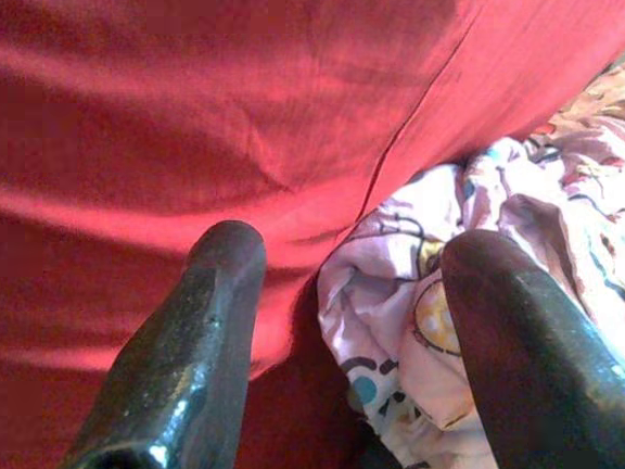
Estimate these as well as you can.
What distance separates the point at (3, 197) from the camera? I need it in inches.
Maybe 5.0 in.
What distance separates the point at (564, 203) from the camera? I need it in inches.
Maybe 15.6 in.
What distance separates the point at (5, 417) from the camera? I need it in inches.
Maybe 8.9 in.
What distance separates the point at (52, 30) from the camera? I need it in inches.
Maybe 4.1 in.
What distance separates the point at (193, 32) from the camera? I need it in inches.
Maybe 4.9 in.
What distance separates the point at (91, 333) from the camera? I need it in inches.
Maybe 7.8 in.
